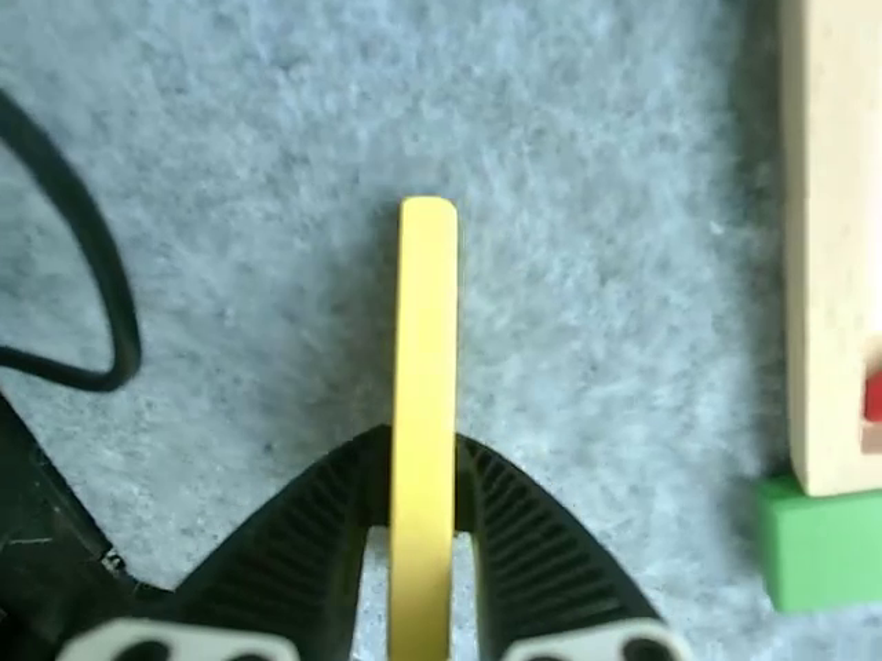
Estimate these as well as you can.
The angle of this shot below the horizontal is 58 deg.
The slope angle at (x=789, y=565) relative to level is 2 deg.
